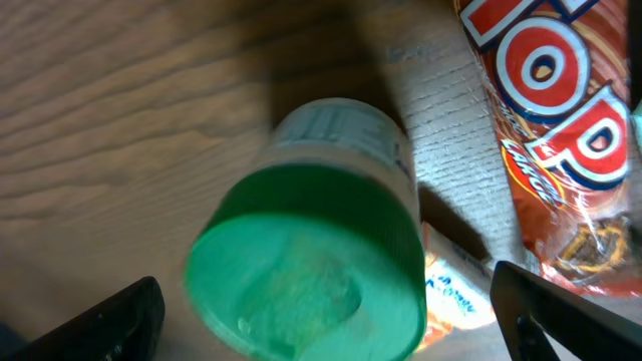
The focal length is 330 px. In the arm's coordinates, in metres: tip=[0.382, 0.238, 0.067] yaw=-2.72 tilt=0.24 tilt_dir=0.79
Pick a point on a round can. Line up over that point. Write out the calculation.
Round can: at (304, 274)
Spot straight below the gripper: (317, 298)
Offset right in the image ≈ -0.001 m
Offset up in the image ≈ 0.018 m
Image right, in the arm's axes = (cos(yaw), sin(yaw)) = (cos(-2.72), sin(-2.72)) = (-0.912, -0.409)
Image up, in the arm's axes = (-sin(yaw), cos(yaw)) = (0.409, -0.912)
Move = offset right × image right + offset up × image up = -0.001 × (-0.912, -0.409) + 0.018 × (0.409, -0.912) = (0.008, -0.016) m
New position = tip + move = (0.382, 0.238) + (0.008, -0.016) = (0.390, 0.222) m
Length of the move = √(0.008² + (-0.016)²) = 0.018 m
Lined up before moving (within 0.02 m)? 0.018 < 0.02, so yes
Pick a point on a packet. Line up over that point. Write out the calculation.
Packet: at (549, 44)
Spot straight below the gripper: (317, 298)
Offset right in the image ≈ 0.058 m
Offset up in the image ≈ 0.065 m
Image right, in the arm's axes = (cos(yaw), sin(yaw)) = (cos(-2.72), sin(-2.72)) = (-0.912, -0.409)
Image up, in the arm's axes = (-sin(yaw), cos(yaw)) = (0.409, -0.912)
Move = offset right × image right + offset up × image up = 0.058 × (-0.912, -0.409) + 0.065 × (0.409, -0.912) = (-0.026, -0.083) m
New position = tip + move = (0.382, 0.238) + (-0.026, -0.083) = (0.356, 0.155) m
Length of the move = √((-0.026)² + (-0.083)²) = 0.087 m
Lined up before moving (within 0.02 m)? 0.087 ≥ 0.02, so no
